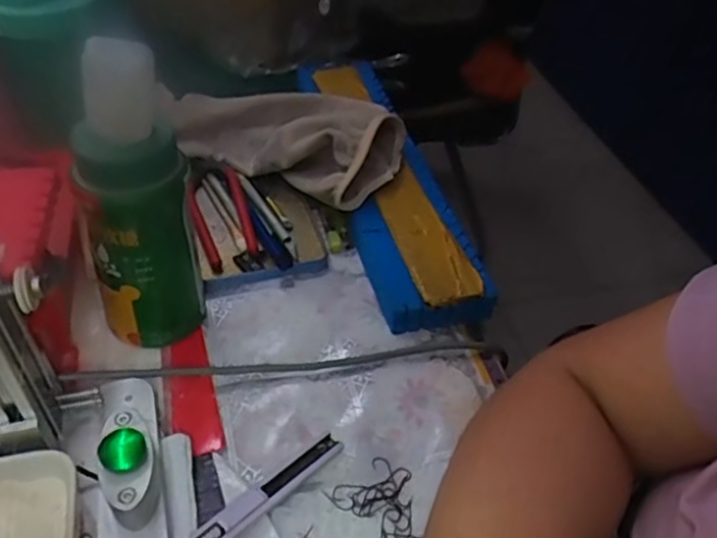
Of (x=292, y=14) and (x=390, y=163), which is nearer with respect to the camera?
(x=390, y=163)

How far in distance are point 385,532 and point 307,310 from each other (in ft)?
0.541

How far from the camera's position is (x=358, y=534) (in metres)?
0.351

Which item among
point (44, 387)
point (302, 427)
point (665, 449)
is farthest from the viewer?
point (302, 427)

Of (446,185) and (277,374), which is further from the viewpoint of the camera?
(446,185)

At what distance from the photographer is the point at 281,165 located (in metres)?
0.526

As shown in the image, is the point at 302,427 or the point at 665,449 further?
the point at 302,427

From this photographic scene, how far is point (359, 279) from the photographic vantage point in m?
0.481

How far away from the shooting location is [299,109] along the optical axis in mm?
541

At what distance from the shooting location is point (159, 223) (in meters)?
0.372

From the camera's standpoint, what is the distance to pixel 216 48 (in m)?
0.628

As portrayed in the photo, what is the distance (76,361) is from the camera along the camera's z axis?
1.353ft

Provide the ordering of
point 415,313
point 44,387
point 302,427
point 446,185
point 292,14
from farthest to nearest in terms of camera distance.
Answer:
1. point 446,185
2. point 292,14
3. point 415,313
4. point 302,427
5. point 44,387

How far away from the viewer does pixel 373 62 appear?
662mm

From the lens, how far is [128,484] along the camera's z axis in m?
0.315

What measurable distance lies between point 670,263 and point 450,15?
832 mm

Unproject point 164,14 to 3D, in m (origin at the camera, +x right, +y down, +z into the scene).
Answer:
(-0.197, -0.258, 0.645)

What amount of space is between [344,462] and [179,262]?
160mm

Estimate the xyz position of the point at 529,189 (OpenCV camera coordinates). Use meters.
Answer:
(0.329, -0.152, 1.228)

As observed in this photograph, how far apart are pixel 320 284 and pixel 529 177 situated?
816 millimetres

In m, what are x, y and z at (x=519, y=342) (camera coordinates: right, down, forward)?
(0.310, 0.141, 1.226)

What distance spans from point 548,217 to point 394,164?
863mm

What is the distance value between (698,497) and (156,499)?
261 mm
